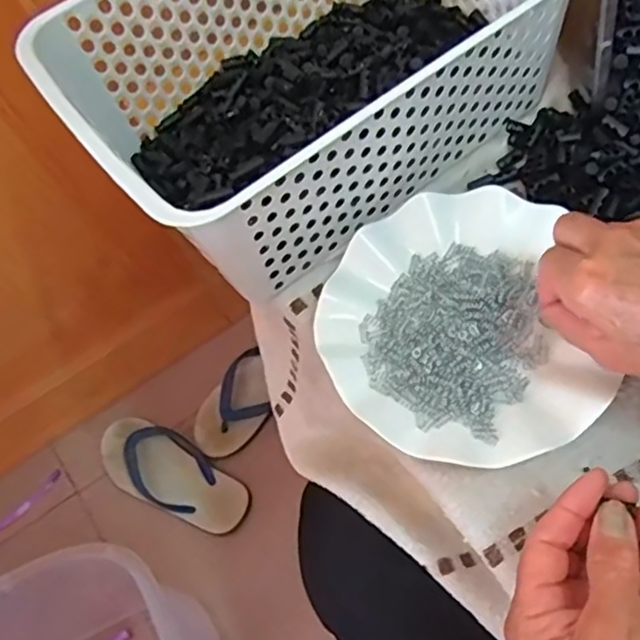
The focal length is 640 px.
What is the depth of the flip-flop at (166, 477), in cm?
89.5
